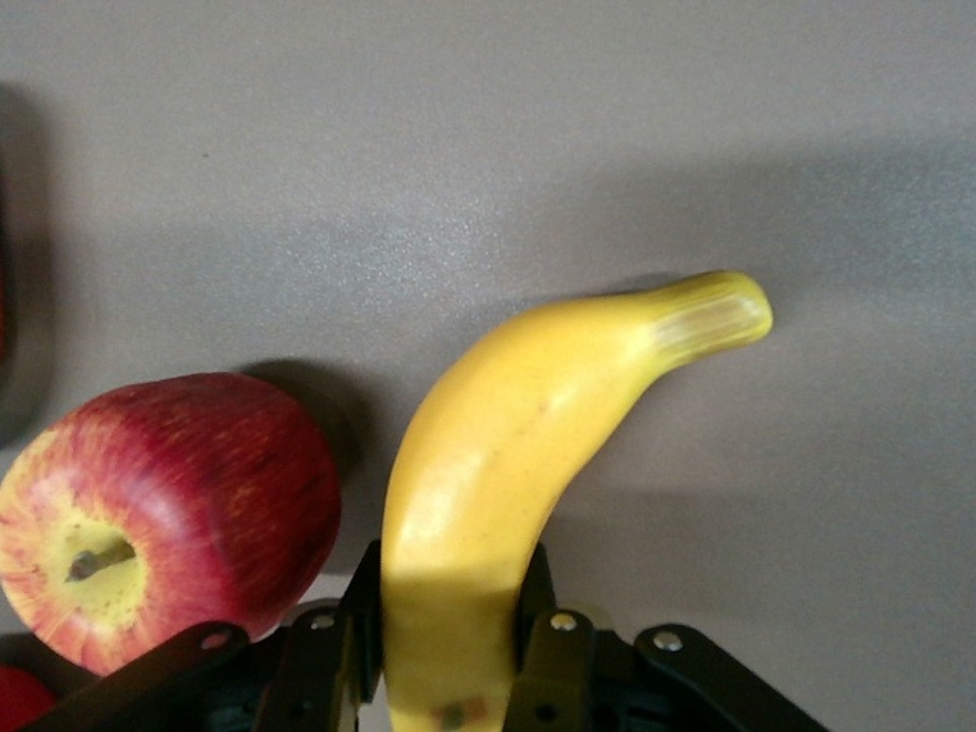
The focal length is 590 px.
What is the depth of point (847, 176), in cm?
13.3
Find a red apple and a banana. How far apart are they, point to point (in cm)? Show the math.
Red apple: at (174, 504), depth ≈ 11.7 cm
Banana: at (513, 420), depth ≈ 12.3 cm
Offset in the image plane ≈ 6.9 cm
Depth offset = 12.3 - 11.7 = 0.6 cm
Straight-line distance = √(offset in the image plane² + depth offset²) = √(6.9² + 0.6²) = 6.9 cm
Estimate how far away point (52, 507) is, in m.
0.121
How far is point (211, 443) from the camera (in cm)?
12.5
